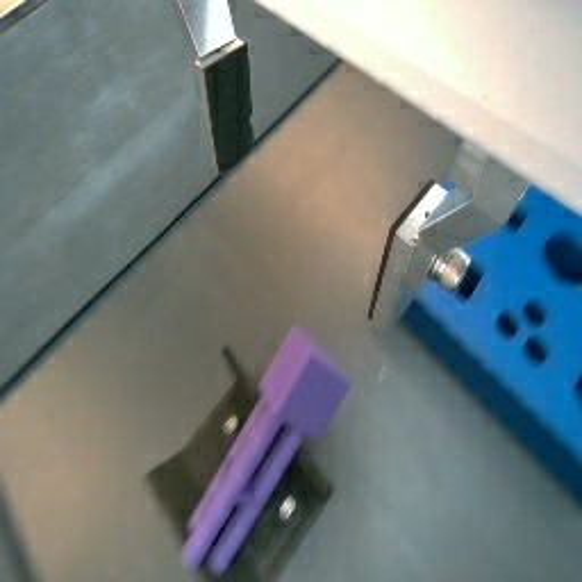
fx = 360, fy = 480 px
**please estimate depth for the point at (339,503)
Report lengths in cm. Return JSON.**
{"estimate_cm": 31.6}

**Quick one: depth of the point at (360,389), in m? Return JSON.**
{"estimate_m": 0.349}

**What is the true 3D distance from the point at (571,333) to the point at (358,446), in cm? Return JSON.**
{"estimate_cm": 20.0}

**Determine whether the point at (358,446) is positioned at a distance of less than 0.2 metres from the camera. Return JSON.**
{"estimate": false}

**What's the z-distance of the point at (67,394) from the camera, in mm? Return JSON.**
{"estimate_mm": 365}

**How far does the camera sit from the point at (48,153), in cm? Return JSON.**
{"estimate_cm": 36.4}

